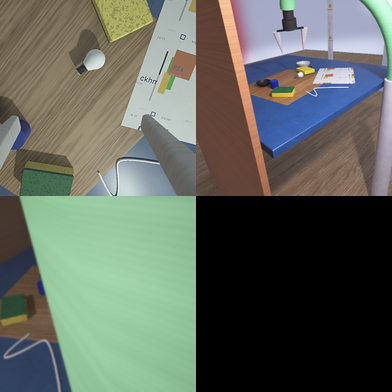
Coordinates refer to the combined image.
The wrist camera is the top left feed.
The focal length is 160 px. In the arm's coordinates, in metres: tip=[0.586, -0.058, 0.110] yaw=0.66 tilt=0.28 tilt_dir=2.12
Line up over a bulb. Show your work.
Bulb: at (92, 61)
Where the gripper would land: (77, 91)
Offset right in the picture ≈ 0.025 m
Offset up in the picture ≈ 0.053 m
Picture right, in the arm's axes = (cos(yaw), sin(yaw)) = (cos(0.66), sin(0.66)) = (0.790, 0.613)
Picture up, in the arm's axes = (-sin(yaw), cos(yaw)) = (-0.613, 0.790)
Move = offset right × picture right + offset up × picture up = 0.025 × (0.790, 0.613) + 0.053 × (-0.613, 0.790) = (-0.013, 0.057) m
Goal = tip + move = (0.586, -0.058) + (-0.013, 0.057) = (0.573, -0.001) m
Distance to move = √((-0.013)² + 0.057²) = 0.058 m
Lined up before moving (within 0.02 m)? 0.058 ≥ 0.02, so no
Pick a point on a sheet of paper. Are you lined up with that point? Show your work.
Sheet of paper: at (177, 74)
Where the gripper would land: (77, 91)
Offset right in the picture ≈ 0.187 m
Offset up in the picture ≈ 0.030 m
Picture right, in the arm's axes = (cos(yaw), sin(yaw)) = (cos(0.66), sin(0.66)) = (0.790, 0.613)
Picture up, in the arm's axes = (-sin(yaw), cos(yaw)) = (-0.613, 0.790)
Move = offset right × picture right + offset up × picture up = 0.187 × (0.790, 0.613) + 0.030 × (-0.613, 0.790) = (0.129, 0.138) m
Goal = tip + move = (0.586, -0.058) + (0.129, 0.138) = (0.715, 0.080) m
Distance to move = √(0.129² + 0.138²) = 0.189 m
Lined up (within 0.02 m)? 0.189 ≥ 0.02, so no
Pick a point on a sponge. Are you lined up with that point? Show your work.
Sponge: at (46, 180)
Where the gripper would land: (77, 91)
Offset right in the picture ≈ -0.061 m
Offset up in the picture ≈ -0.164 m
Picture right, in the arm's axes = (cos(yaw), sin(yaw)) = (cos(0.66), sin(0.66)) = (0.790, 0.613)
Picture up, in the arm's axes = (-sin(yaw), cos(yaw)) = (-0.613, 0.790)
Move = offset right × picture right + offset up × picture up = -0.061 × (0.790, 0.613) + (-0.164) × (-0.613, 0.790) = (0.052, -0.167) m
Goal = tip + move = (0.586, -0.058) + (0.052, -0.167) = (0.638, -0.225) m
Distance to move = √(0.052² + (-0.167)²) = 0.175 m
Lined up (within 0.02 m)? 0.175 ≥ 0.02, so no
